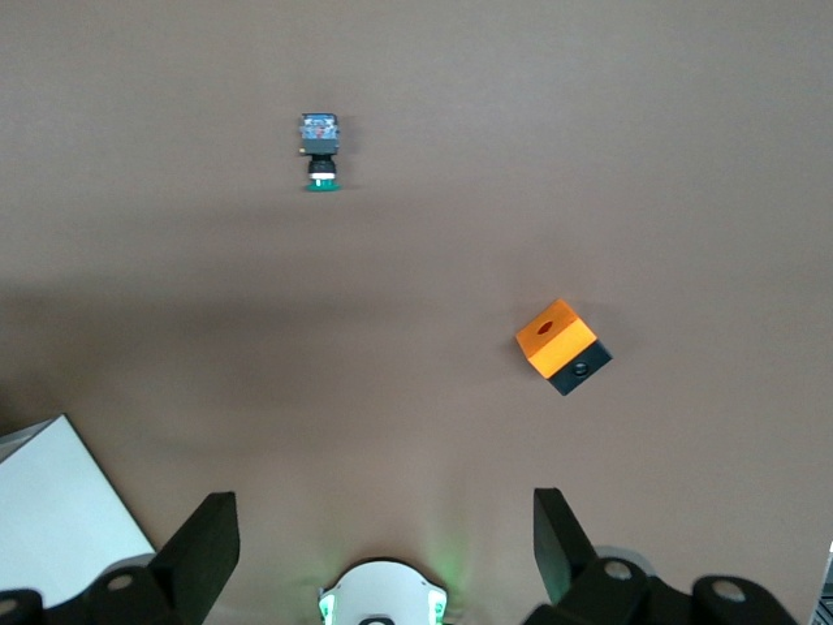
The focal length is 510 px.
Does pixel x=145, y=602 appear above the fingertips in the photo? No.
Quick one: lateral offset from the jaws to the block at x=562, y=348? Approximately 0.170 metres right.
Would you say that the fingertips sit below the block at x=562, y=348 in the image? Yes.
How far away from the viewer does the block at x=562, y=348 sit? It's about 0.548 metres away.
